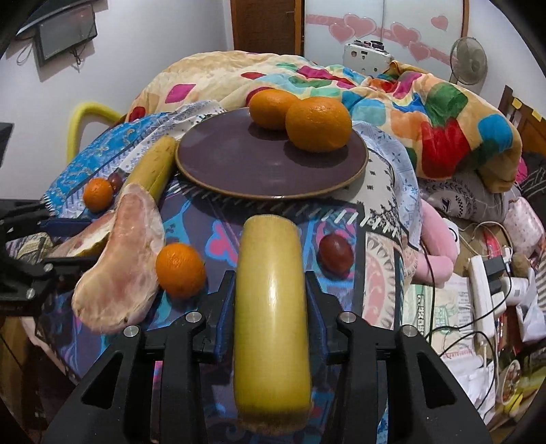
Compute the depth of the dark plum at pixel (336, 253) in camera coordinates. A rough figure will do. 0.12 m
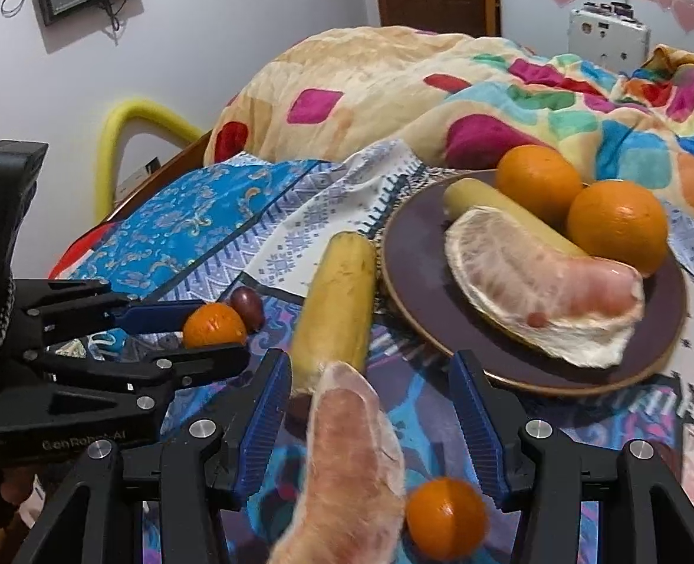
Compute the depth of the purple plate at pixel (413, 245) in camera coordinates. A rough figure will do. 0.22 m
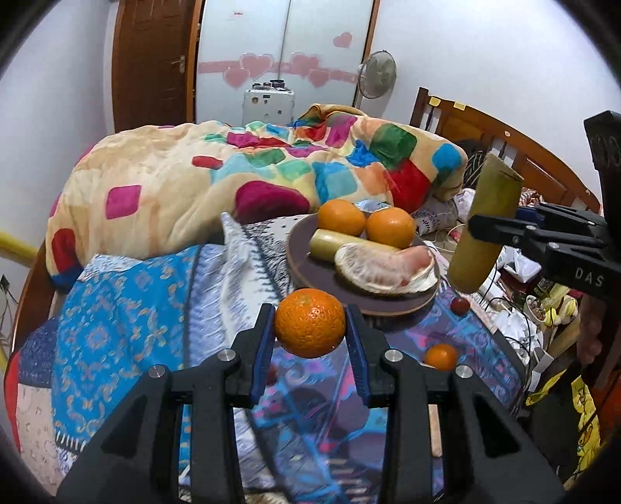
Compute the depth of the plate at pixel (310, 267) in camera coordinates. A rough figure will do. 0.27 m
